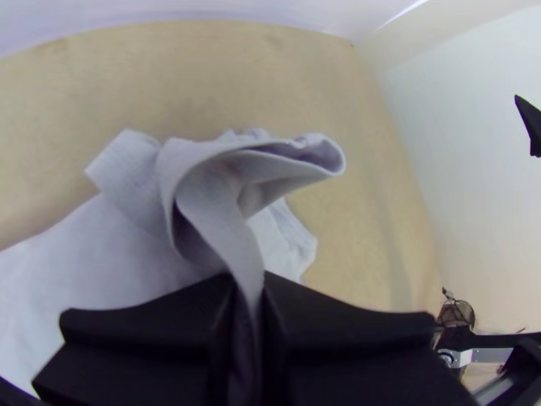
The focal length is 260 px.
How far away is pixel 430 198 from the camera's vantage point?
0.60m

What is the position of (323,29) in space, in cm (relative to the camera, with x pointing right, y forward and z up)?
(12.0, 44.9, 36.2)

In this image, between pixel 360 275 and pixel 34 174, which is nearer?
pixel 34 174

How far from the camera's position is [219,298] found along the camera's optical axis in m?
0.07

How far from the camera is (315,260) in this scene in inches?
11.81

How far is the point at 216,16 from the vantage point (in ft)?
0.94

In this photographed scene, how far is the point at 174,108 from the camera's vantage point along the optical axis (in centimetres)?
22.8

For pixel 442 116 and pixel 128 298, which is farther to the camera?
pixel 442 116

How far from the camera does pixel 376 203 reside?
16.00 inches

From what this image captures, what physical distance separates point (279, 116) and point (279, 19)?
23.6 centimetres

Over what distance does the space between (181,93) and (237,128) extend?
7.1 cm

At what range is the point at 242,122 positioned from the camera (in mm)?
273

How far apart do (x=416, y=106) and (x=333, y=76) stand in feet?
0.99

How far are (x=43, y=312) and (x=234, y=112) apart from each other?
0.27m

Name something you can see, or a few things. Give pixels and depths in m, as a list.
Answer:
- t-shirt (55, 262): 0.139 m

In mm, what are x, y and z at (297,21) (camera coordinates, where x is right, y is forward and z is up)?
(62, 416, 354)

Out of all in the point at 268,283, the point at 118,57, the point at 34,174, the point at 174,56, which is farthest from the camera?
the point at 174,56

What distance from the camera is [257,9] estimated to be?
352mm
